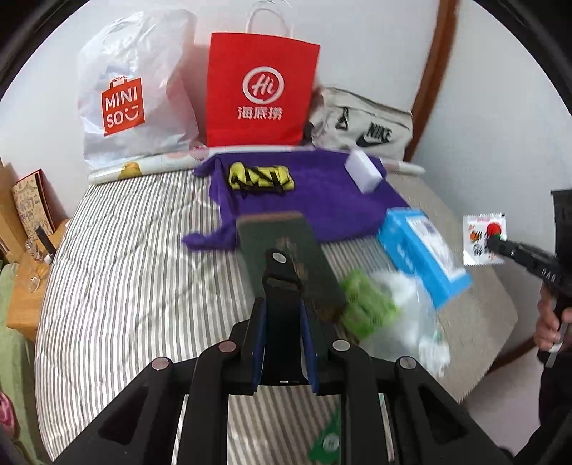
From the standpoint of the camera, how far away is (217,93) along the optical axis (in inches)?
13.57

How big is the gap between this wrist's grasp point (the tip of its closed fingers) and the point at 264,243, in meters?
0.087

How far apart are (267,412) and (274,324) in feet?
0.394

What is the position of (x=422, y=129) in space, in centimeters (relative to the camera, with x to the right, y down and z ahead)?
(53.3, -45.3, 62.2)

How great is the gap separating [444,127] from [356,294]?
760 mm

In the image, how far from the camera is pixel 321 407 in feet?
0.548

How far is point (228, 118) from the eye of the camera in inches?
15.60

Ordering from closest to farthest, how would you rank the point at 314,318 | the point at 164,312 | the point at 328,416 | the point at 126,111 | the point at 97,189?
1. the point at 314,318
2. the point at 328,416
3. the point at 164,312
4. the point at 126,111
5. the point at 97,189

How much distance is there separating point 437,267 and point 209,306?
28.3 cm

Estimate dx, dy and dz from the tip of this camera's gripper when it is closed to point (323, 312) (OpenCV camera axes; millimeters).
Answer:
(34, 18, 45)

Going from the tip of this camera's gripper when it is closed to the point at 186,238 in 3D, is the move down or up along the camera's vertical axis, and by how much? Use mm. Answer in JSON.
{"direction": "up", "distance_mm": 47}

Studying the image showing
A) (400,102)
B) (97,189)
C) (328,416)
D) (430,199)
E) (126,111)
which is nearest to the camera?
(328,416)

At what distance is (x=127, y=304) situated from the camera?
198 millimetres

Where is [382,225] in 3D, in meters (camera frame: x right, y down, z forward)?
(0.155, -0.035, 0.315)

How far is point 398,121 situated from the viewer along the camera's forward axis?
493 mm

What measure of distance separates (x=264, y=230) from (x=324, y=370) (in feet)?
0.542

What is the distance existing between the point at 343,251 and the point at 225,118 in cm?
35.8

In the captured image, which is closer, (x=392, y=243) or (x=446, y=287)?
(x=446, y=287)

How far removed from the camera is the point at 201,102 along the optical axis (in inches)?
14.77

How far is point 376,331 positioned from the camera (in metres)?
0.197

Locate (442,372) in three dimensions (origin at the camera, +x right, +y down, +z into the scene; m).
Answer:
(0.210, 0.162, 0.197)

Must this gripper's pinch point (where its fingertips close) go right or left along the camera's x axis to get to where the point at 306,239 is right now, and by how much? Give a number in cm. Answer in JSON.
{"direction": "right", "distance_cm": 2.4}

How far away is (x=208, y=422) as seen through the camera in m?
0.042

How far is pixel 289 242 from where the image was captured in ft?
0.696

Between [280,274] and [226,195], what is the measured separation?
0.191 metres

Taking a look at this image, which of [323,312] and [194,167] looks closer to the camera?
[323,312]

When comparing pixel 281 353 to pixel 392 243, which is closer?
pixel 281 353
